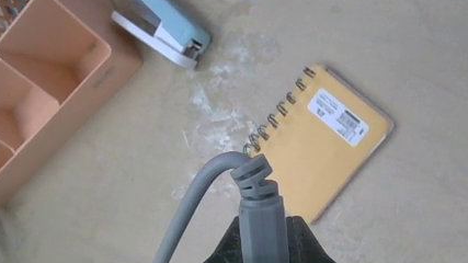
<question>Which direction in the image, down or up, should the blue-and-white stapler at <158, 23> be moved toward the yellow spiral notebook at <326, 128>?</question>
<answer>down</answer>
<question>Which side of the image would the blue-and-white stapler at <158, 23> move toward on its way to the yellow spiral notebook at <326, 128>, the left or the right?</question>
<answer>right</answer>
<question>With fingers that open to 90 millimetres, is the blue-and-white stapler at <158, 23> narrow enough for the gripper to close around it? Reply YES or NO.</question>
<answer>YES</answer>
